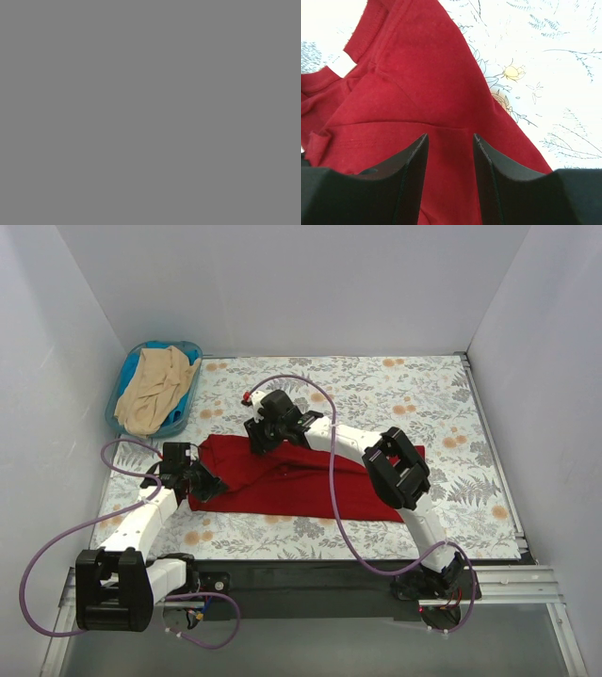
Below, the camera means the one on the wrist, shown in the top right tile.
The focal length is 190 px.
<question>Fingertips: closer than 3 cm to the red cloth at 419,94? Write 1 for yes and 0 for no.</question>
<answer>0</answer>
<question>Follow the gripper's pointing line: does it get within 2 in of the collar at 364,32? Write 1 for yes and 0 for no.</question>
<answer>0</answer>
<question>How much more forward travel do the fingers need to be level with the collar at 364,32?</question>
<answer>approximately 12.1 cm</answer>
